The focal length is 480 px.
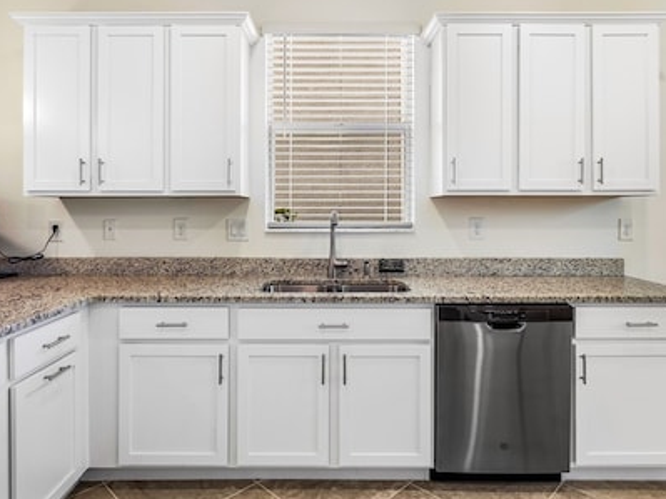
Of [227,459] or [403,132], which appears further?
[403,132]

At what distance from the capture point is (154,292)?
2.20m

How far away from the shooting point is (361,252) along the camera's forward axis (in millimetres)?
2822

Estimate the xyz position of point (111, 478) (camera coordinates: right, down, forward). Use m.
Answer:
(-1.04, 1.06, 2.31)

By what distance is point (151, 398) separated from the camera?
2209 mm

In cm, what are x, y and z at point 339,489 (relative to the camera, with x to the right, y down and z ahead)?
(3, 108, 225)

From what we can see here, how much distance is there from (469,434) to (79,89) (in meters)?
2.53

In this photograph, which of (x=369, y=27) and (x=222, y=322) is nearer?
(x=222, y=322)

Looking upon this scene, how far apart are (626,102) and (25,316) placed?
2877 millimetres

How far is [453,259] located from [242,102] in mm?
1479

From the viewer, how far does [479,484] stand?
228 cm

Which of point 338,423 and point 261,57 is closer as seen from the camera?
point 338,423

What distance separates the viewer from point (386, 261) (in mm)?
2789

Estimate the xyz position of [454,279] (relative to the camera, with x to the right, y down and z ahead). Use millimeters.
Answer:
(668, 157, 2649)

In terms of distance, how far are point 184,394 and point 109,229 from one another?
1.15 metres

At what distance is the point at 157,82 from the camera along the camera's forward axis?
7.81 ft

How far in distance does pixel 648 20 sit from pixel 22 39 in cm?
347

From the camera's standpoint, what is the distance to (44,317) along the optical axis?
1.82 metres

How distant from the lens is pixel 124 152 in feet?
7.95

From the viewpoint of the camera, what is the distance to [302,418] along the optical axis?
222cm

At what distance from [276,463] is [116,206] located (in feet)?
5.46
